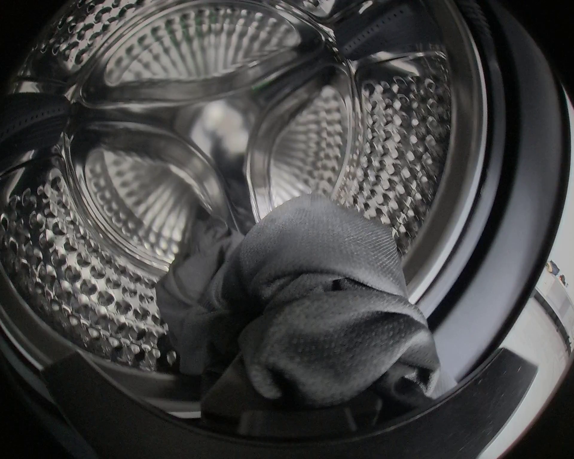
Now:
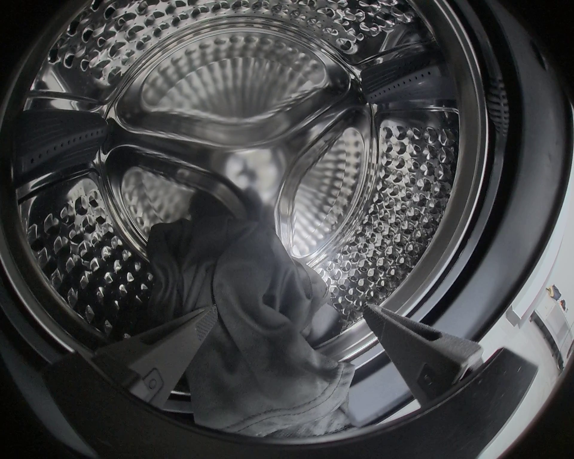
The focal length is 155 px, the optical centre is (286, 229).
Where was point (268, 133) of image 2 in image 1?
[232, 85]
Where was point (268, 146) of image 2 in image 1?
[234, 97]
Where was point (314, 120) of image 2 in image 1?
[285, 73]
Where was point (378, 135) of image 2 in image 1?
[360, 95]
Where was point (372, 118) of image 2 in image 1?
[351, 77]
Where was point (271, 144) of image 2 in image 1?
[238, 95]
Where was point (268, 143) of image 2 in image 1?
[234, 94]
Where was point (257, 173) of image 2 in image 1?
[224, 130]
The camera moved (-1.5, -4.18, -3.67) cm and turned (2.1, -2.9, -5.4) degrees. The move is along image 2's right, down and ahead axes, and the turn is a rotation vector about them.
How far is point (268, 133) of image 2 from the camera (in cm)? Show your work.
Match in image 1: (232, 85)
Lens distortion: too large to triangulate
Depth by eye: about 18.2 cm
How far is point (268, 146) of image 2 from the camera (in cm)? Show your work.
Match in image 1: (234, 97)
Lens distortion: too large to triangulate
Depth by eye: about 18.8 cm
